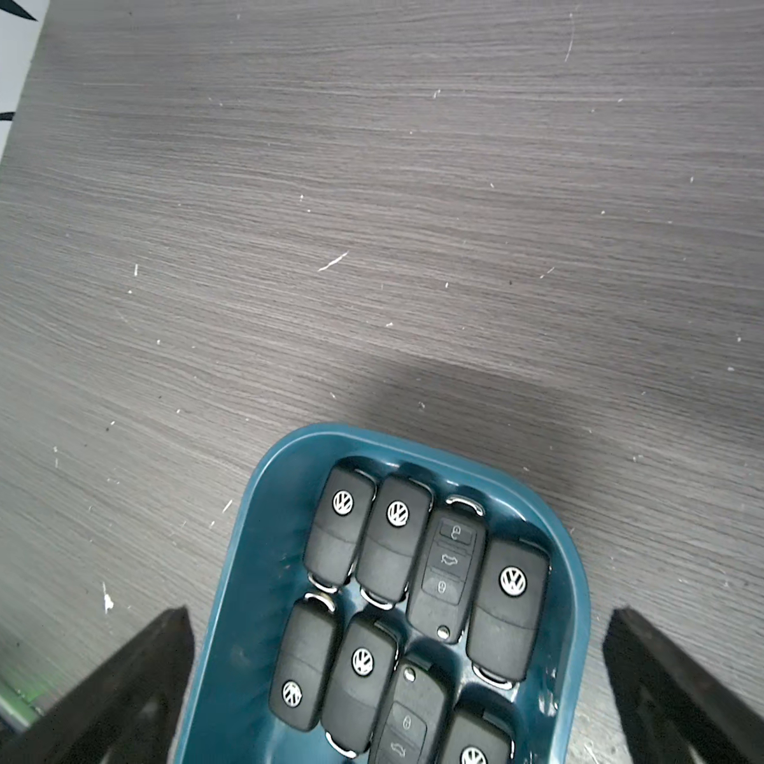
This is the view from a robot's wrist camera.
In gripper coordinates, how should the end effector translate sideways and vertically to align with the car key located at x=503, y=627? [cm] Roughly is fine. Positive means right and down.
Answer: 4, 11
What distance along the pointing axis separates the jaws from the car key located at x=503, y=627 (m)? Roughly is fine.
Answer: 0.08
